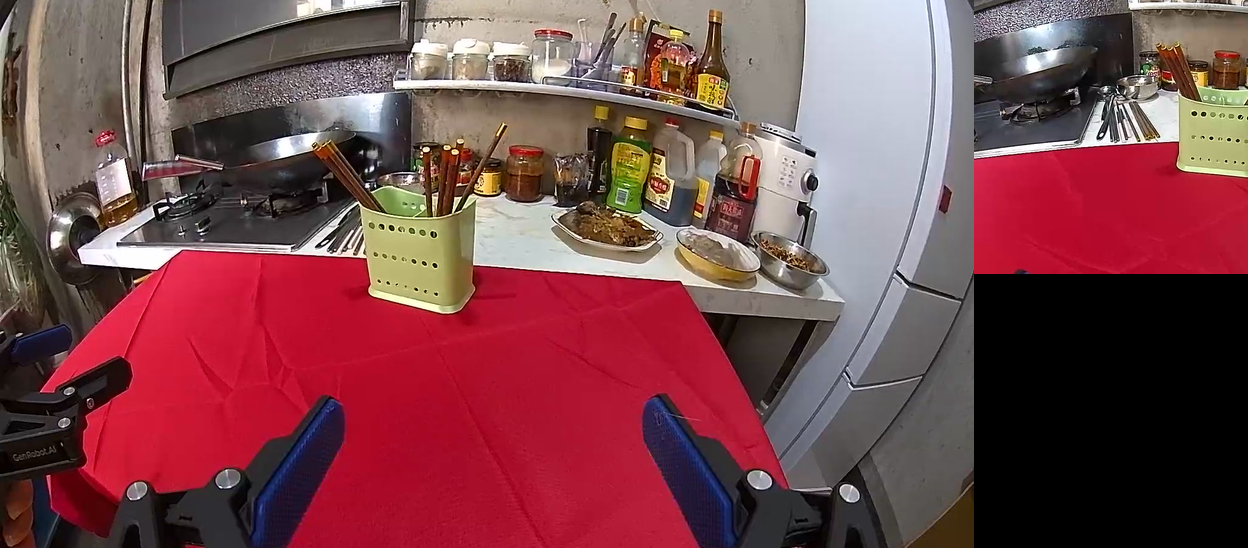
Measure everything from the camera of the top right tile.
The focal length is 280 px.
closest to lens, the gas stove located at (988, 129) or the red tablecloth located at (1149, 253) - the red tablecloth
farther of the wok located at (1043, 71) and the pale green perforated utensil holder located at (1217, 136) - the wok
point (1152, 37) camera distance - 900 mm
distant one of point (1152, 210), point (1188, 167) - point (1188, 167)
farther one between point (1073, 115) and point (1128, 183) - point (1073, 115)
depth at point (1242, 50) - 876 mm
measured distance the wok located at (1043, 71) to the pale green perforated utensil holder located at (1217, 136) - 409 mm
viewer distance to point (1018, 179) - 514 mm
